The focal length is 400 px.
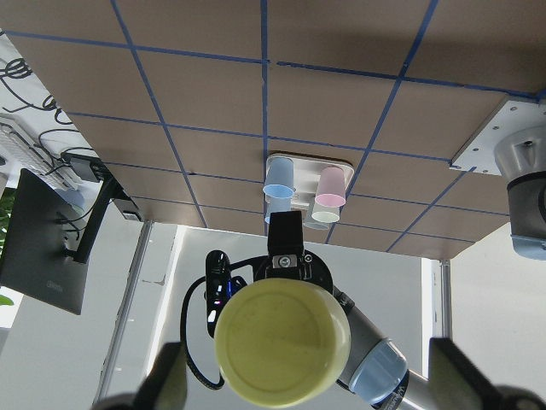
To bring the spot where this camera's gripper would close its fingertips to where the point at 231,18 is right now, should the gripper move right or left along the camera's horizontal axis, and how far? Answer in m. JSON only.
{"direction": "left", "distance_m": 0.079}

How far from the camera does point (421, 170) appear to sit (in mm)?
957

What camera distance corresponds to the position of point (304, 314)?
0.208 metres

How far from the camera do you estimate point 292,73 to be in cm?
71.2

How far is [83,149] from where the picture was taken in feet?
3.970

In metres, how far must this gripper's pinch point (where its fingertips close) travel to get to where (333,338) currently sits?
0.046

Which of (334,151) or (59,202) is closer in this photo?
(334,151)

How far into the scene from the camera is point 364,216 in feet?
4.134

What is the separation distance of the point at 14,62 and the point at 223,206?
699 mm

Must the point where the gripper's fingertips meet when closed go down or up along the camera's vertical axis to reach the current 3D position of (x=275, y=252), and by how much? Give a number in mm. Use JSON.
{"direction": "up", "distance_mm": 21}

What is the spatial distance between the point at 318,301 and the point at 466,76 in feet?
1.985

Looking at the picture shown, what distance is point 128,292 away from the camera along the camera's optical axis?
145.1 centimetres

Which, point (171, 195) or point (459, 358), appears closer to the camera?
point (459, 358)

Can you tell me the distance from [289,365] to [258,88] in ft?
2.095

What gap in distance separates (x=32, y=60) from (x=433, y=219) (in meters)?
1.104

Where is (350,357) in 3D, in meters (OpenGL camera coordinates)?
(0.089, -0.180, -0.468)

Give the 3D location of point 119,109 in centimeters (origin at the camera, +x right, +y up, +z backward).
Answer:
(-34.7, 21.4, -88.9)

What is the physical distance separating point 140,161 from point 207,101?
1.291 feet

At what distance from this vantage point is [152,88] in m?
0.803

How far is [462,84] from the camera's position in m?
0.682

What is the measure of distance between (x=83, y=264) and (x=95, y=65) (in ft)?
2.844

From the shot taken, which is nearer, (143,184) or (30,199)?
(30,199)

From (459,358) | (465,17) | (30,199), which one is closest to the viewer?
(459,358)

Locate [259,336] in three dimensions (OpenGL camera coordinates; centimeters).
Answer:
(-0.8, -6.9, -20.9)

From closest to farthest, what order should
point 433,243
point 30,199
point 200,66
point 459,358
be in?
point 459,358 < point 200,66 < point 30,199 < point 433,243

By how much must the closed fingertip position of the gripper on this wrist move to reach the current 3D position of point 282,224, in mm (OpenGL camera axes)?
(-5, 42, -166)

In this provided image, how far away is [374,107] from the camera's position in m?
0.767
